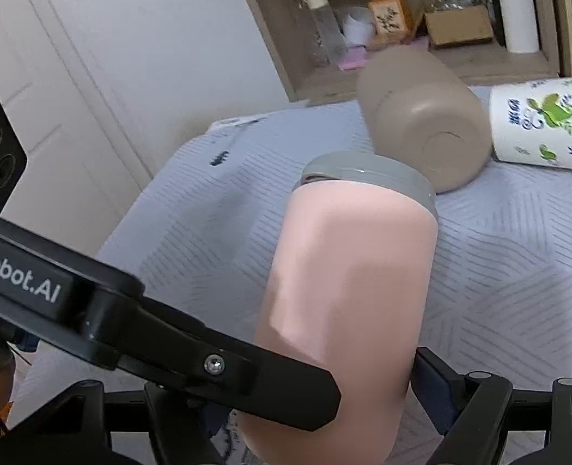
the white floral paper cup @ 551,126 camera distance ... 19.2 centimeters
the beige tumbler @ 420,122 distance to camera ... 21.1 centimeters
closer one (pixel 87,314, pixel 545,164) ... Pixel 87,314
camera depth of pixel 527,406 ... 7.6 centimeters
estimated depth of pixel 230,54 ... 109.2 centimeters
